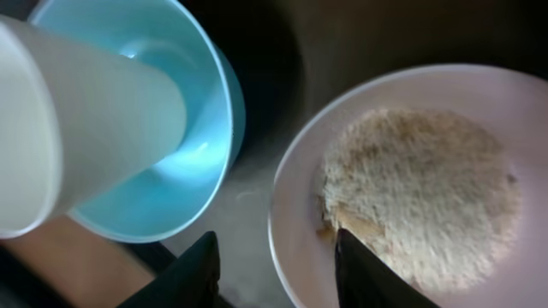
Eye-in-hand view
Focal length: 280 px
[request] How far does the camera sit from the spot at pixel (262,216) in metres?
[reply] About 0.170 m
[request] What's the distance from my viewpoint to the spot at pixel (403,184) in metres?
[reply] About 0.139 m
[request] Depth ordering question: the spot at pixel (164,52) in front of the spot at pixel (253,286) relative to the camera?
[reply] Yes
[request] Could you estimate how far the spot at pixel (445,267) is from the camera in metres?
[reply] About 0.141 m
